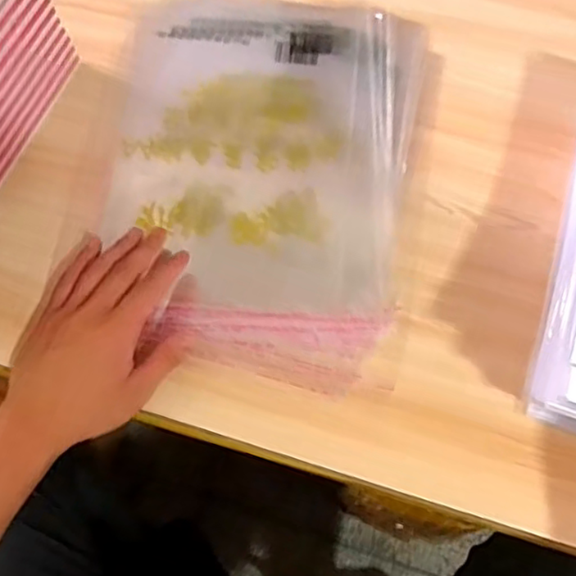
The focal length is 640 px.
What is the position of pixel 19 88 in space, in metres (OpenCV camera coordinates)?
(-0.210, -0.156, 0.506)

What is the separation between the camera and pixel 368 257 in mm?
488

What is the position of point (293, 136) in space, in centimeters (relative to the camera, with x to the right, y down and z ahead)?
(0.5, -12.8, 54.1)

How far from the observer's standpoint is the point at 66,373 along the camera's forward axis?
0.406 m

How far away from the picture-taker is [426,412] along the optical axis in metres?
0.442

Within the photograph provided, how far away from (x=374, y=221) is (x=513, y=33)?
0.980 feet

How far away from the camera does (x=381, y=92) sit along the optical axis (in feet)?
1.854

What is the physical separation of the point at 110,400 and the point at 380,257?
8.76 inches

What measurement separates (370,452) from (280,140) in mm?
267

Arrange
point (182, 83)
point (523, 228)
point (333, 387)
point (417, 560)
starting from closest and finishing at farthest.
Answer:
1. point (333, 387)
2. point (523, 228)
3. point (182, 83)
4. point (417, 560)

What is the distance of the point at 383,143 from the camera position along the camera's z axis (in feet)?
1.771

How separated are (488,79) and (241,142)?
23.4 cm

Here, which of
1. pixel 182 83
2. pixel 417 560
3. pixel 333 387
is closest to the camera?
pixel 333 387

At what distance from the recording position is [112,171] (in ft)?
1.723

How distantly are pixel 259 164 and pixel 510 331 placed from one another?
0.785 feet

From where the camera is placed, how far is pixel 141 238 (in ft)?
1.577

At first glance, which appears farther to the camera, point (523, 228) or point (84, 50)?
point (84, 50)

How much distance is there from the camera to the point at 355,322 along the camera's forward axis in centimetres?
46.7

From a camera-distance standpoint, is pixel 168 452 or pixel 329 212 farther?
pixel 168 452

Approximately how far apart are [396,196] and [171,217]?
181mm

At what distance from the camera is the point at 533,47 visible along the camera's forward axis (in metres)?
0.620

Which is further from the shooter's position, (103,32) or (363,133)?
(103,32)

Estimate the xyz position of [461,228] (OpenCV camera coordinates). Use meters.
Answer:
(0.138, -0.047, 0.503)
